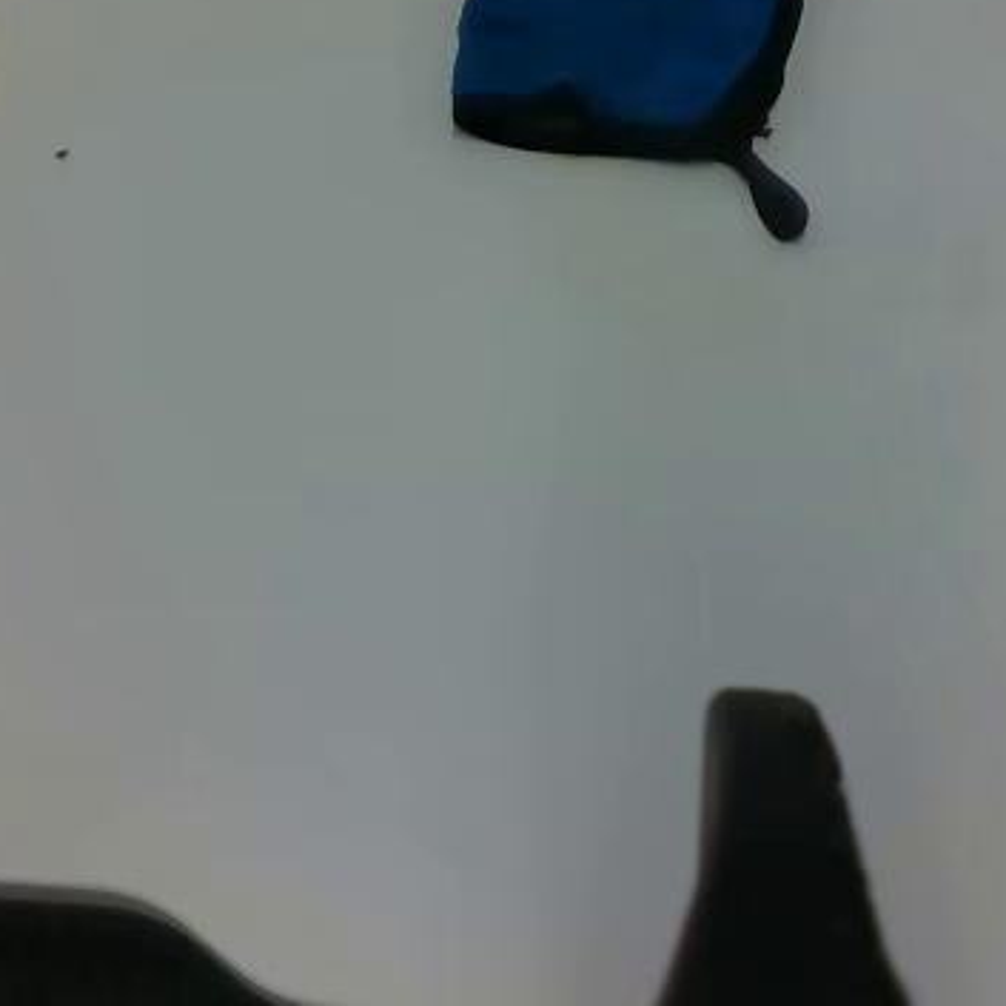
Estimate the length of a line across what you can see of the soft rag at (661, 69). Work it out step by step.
True size ~ 11.2 cm
Opposite edges: (458, 50), (781, 81)
Apparent size = sqrt((781 - 458)**2 + (81 - 50)**2) = 324 px
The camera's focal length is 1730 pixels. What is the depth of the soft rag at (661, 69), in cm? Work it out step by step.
Depth = focal length * true size / apparent size = 1730 * 11.2 / 324 = 59.8 cm
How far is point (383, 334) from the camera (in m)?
0.556
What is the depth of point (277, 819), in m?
0.474
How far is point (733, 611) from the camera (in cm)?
50.5
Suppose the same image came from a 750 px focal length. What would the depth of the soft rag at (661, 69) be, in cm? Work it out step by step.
Depth = focal length * true size / apparent size = 750 * 11.2 / 324 = 25.9 cm
